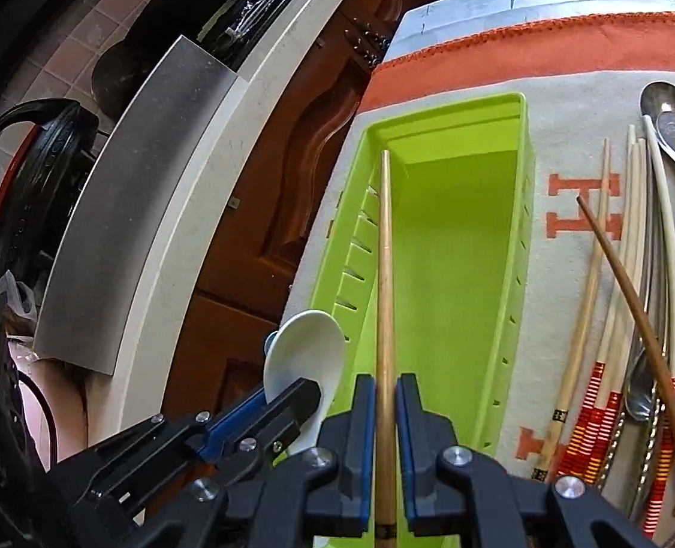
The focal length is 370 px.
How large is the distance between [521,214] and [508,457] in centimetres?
12.3

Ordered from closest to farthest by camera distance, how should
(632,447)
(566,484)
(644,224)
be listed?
1. (566,484)
2. (632,447)
3. (644,224)

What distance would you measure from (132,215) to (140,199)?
1.8 centimetres

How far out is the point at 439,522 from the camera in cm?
6.1

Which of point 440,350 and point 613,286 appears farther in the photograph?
point 440,350

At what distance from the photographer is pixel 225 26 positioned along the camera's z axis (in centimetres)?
54.7

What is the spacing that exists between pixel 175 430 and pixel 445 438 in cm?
12.2

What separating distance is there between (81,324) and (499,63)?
439mm

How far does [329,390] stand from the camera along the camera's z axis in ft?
0.596

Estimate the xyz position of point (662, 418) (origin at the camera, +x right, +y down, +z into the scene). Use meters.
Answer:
(0.136, 0.062, 0.101)

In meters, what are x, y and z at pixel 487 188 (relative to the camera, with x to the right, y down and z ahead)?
(0.095, -0.056, 0.218)

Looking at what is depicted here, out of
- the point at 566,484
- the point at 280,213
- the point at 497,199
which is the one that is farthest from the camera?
the point at 280,213

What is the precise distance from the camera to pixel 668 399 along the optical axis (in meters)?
0.098

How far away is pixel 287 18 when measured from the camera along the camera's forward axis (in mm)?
367

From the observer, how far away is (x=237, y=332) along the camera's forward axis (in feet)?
1.207

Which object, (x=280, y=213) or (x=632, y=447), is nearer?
(x=632, y=447)

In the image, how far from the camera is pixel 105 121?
2.143 ft

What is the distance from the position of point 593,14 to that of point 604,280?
25.8 centimetres

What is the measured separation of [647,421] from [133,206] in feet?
1.374

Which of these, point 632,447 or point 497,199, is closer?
point 632,447

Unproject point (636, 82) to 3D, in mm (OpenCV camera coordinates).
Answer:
(200, -139, 164)

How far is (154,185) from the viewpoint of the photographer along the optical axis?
32.9 cm

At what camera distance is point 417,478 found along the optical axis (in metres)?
0.070
